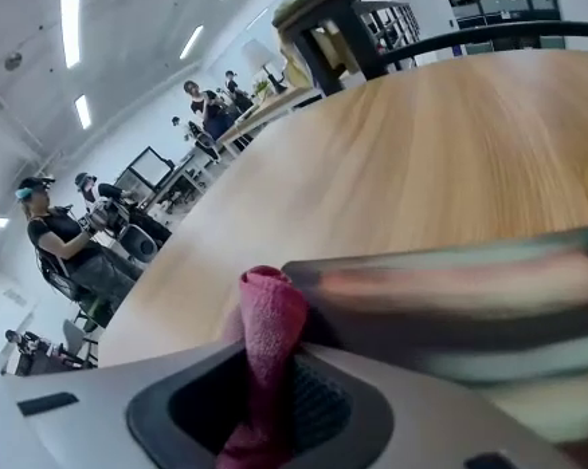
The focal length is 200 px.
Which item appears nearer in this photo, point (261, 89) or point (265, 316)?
point (265, 316)

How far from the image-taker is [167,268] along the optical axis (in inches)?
12.42

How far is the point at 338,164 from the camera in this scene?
0.238m

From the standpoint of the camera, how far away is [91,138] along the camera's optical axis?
2838 mm

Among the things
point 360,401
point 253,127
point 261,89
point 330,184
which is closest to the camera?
point 360,401

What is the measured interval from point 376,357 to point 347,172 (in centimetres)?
18.2

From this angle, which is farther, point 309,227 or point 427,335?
point 309,227

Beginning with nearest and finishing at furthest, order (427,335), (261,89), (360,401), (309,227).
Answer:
1. (360,401)
2. (427,335)
3. (309,227)
4. (261,89)

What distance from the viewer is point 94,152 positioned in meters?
2.935

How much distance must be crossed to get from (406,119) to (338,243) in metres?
0.194

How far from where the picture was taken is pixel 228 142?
1.361 m

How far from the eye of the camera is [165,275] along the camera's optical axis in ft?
0.990

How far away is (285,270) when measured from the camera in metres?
0.167

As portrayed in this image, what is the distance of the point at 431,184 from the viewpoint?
0.485 ft

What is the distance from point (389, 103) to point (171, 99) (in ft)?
18.778

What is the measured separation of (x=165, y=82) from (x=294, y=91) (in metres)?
5.222

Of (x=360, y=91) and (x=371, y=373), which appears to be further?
(x=360, y=91)

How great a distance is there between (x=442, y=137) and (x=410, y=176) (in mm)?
66

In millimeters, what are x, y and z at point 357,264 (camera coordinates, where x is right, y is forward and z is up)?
(45, 139, -21)

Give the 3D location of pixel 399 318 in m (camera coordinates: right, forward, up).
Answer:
(0.059, 0.103, -0.046)

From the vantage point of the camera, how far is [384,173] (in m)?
0.185

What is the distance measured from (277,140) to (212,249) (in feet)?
1.017

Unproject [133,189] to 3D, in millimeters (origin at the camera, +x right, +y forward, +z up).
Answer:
(-1904, 1943, 560)
